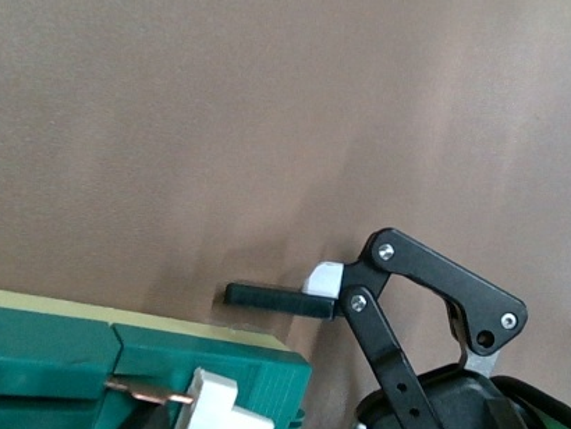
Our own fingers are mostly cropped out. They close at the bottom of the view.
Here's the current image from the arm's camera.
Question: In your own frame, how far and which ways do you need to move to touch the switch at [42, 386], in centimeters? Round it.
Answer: Shift 6 centimetres left, 3 centimetres up and 4 centimetres back.

